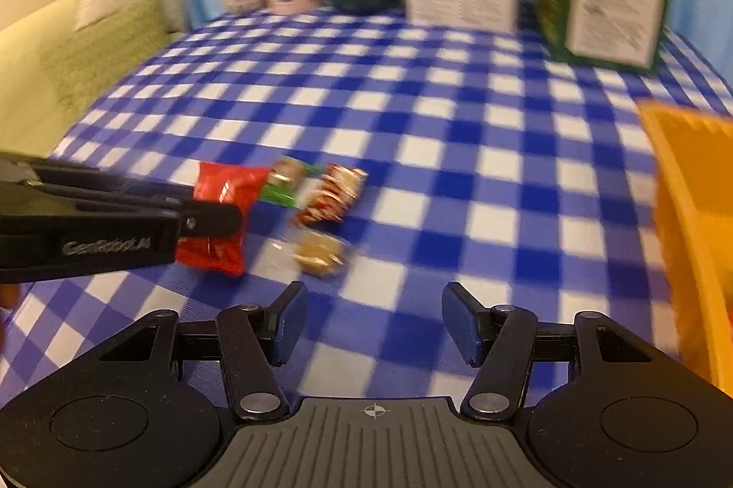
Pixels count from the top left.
**Jaw opening for the brown sweet near [317, 248]?
A. 3 centimetres B. 6 centimetres**
A

**Would you say the brown sweet near [317, 248] or the orange tray near [689, 211] is farther from the camera?
A. the orange tray B. the brown sweet**
B

